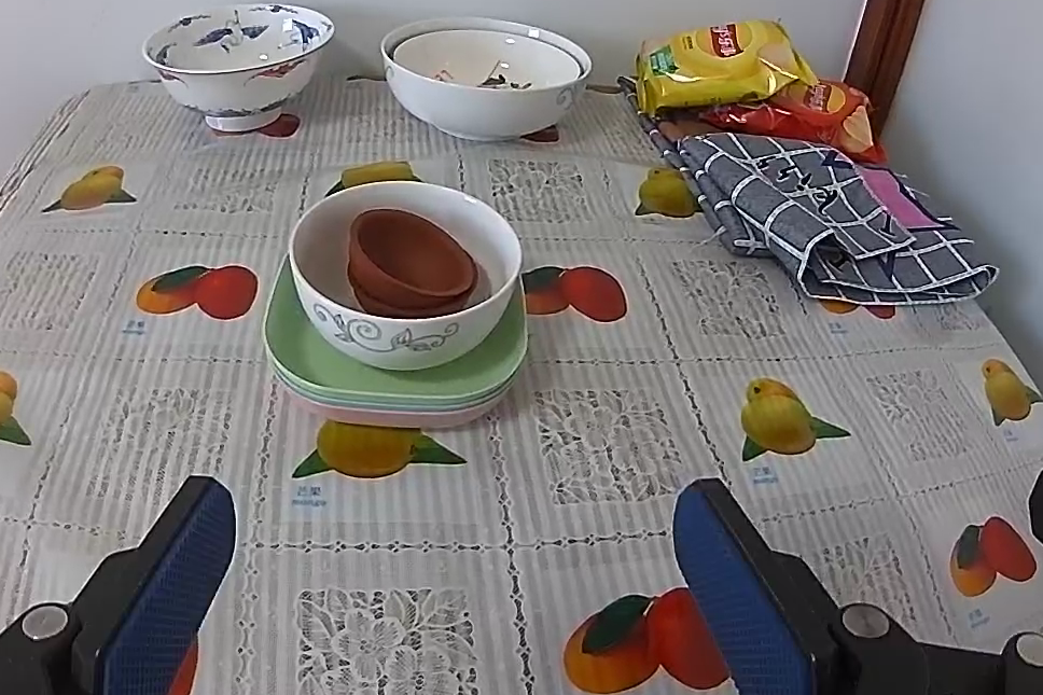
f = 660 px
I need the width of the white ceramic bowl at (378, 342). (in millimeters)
119

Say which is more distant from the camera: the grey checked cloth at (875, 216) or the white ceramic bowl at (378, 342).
grey checked cloth

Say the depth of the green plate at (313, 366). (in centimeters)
33.4

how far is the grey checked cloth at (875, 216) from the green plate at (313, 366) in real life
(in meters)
0.491

